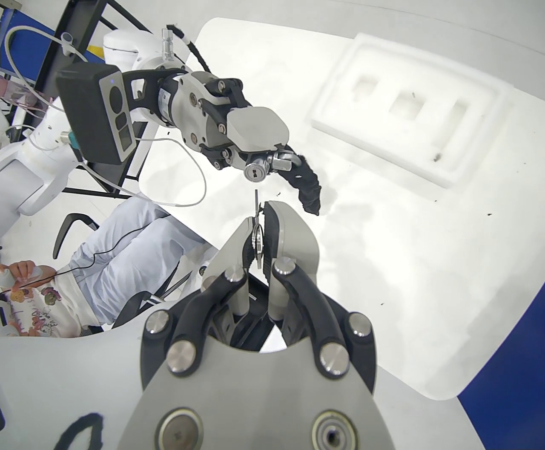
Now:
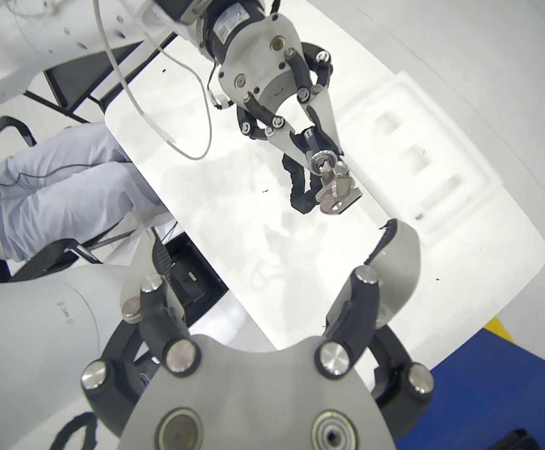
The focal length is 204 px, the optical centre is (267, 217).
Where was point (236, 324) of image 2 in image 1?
hidden
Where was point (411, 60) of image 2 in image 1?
[384, 16]
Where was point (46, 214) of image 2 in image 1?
[121, 278]
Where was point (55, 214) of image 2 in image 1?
[127, 275]
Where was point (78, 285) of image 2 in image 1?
hidden
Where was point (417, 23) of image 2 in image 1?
out of view
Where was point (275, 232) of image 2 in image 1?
hidden
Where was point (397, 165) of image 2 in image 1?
[392, 118]
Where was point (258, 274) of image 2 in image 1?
hidden
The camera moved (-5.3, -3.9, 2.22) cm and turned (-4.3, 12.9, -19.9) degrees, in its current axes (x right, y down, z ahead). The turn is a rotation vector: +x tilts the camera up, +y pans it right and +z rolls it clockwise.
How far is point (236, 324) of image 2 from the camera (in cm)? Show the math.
Match in image 1: hidden, so can't triangulate
Depth by eye ≈ 75.7 cm
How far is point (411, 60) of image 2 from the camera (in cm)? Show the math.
Match in image 1: (384, 16)
Lens distortion: too large to triangulate
Depth by eye ≈ 101.8 cm
